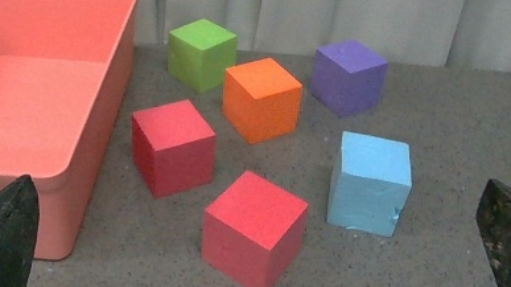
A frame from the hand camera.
remaining end effector advance to the block at pixel (254, 224)? Answer in a sentence.
Counting only the direction the gripper points, the block at pixel (254, 224) is ahead of the jaw tips by 0.216 metres.
